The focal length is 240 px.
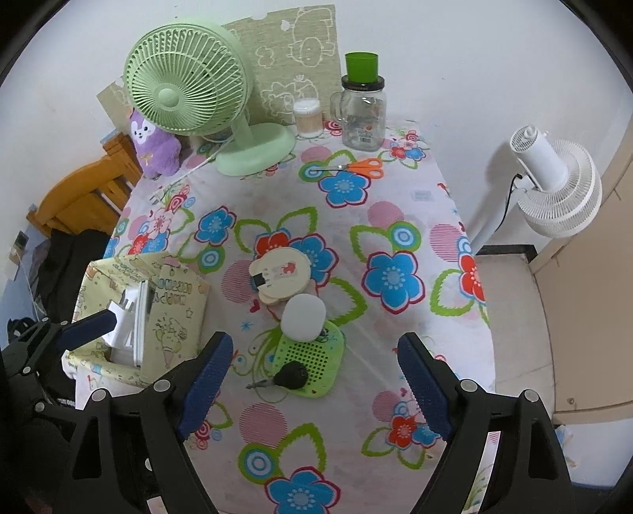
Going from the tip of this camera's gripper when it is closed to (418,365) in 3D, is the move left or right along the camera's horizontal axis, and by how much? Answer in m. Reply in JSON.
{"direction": "right", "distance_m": 0.042}

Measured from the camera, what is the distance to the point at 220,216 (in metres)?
0.38

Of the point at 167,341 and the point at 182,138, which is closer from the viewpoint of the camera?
the point at 167,341

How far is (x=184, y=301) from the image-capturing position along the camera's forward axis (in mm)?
260

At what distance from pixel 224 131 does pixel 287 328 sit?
51.1cm

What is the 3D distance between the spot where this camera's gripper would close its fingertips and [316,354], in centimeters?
14.0

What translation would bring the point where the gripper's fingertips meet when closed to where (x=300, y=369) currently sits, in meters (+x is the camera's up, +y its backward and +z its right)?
(-0.069, -0.118, -0.017)

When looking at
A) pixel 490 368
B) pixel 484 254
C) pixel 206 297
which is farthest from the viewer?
pixel 484 254

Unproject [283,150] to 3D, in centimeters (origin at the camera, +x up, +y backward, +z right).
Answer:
(23.3, -43.0, -6.0)

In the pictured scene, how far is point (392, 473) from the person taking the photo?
189 millimetres

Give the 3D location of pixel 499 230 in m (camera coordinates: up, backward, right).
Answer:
(0.183, -0.858, 0.837)

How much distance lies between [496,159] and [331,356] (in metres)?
0.73

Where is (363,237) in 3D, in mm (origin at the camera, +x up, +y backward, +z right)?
(45, -327, 67)

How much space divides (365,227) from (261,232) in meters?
0.15

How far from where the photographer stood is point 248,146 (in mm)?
432

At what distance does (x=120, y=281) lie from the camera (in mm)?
302

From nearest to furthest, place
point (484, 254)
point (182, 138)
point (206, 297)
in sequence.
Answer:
point (206, 297) → point (182, 138) → point (484, 254)

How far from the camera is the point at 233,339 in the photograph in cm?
28.6

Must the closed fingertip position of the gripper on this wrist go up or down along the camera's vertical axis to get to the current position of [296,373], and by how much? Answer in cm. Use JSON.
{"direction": "down", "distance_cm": 7.4}

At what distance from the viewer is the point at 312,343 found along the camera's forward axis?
26.4 centimetres

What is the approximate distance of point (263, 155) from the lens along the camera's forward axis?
42.1cm

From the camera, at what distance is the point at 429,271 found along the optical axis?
0.955 ft

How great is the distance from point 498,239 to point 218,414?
1256 millimetres

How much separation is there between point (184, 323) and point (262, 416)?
0.465 ft

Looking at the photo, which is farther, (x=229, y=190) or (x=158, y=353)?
(x=229, y=190)

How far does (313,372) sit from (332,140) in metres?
0.42
